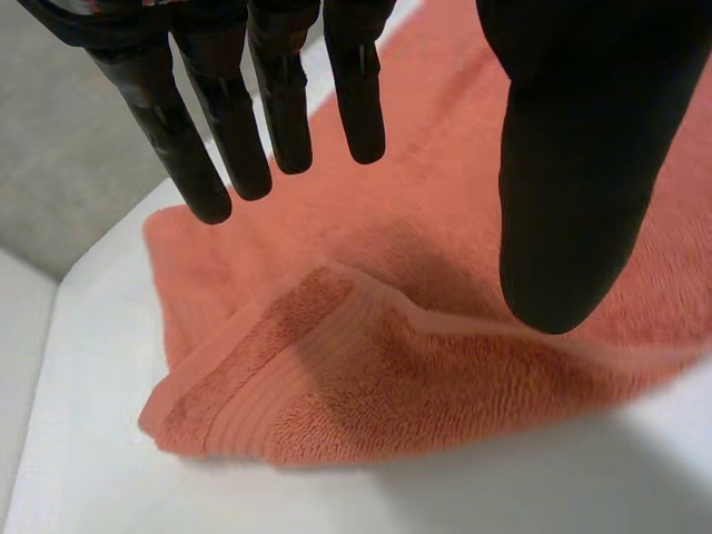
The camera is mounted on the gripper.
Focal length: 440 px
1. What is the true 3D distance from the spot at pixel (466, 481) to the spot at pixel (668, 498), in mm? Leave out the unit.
72
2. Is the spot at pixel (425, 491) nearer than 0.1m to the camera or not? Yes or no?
no
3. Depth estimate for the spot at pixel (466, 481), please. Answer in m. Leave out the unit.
0.186
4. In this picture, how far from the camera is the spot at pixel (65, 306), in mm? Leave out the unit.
575
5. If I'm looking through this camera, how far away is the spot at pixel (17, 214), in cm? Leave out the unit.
61.2
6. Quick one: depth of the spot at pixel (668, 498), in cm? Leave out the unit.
15.3
